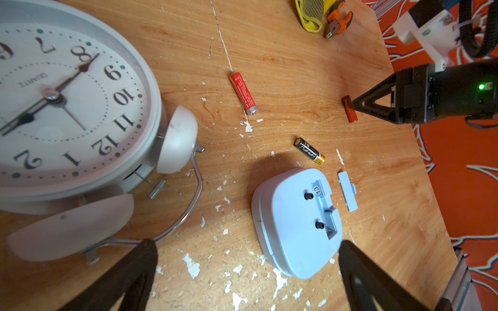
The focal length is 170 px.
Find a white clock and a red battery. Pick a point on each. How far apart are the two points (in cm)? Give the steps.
White clock: at (82, 106), depth ~ 10.0 cm
Red battery: at (236, 79), depth ~ 20.3 cm
Gap in the image plane ~ 9.6 cm
Depth gap = 20.3 - 10.0 = 10.3 cm
Straight-line distance = sqrt(gap in the image plane**2 + depth gap**2) = sqrt(9.6**2 + 10.3**2) = 14.1 cm
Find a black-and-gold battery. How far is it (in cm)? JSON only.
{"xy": [301, 145], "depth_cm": 23.3}
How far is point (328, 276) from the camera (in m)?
0.219
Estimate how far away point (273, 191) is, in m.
0.163
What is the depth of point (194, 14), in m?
0.207
